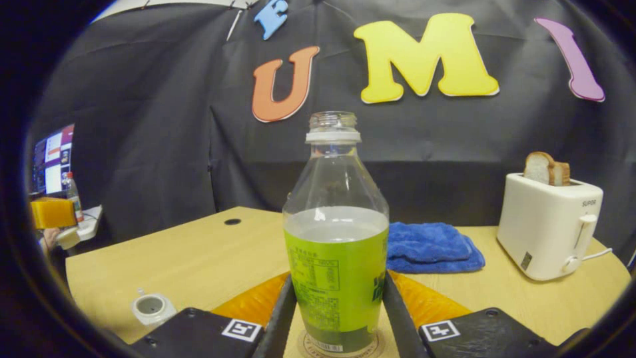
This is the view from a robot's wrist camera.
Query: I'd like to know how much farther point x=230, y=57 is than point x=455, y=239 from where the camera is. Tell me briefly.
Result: By about 69.0 centimeters.
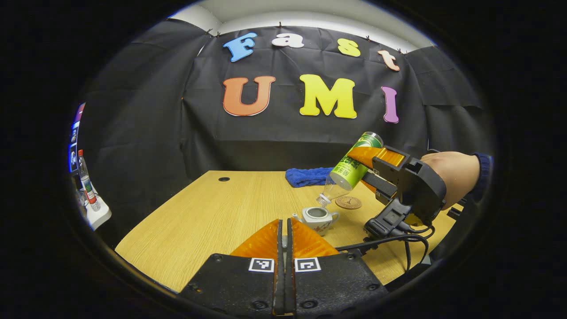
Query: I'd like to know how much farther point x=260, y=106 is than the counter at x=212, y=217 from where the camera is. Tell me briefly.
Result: By about 40.1 centimeters.
